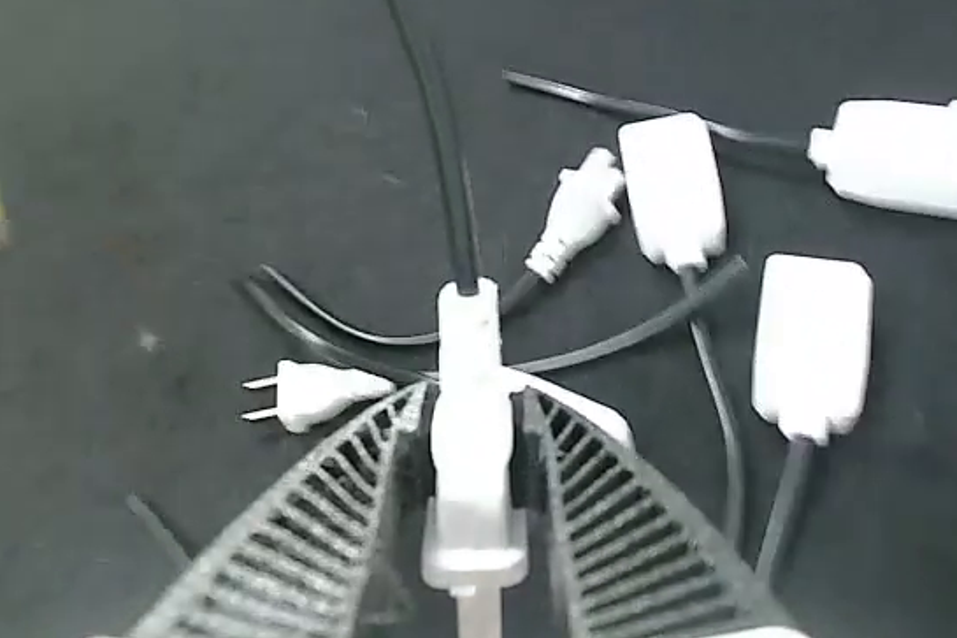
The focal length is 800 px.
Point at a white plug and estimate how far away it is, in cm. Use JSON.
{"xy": [313, 392], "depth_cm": 27.8}
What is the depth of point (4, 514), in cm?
29.5
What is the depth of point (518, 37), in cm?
36.8
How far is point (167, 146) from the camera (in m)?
0.38
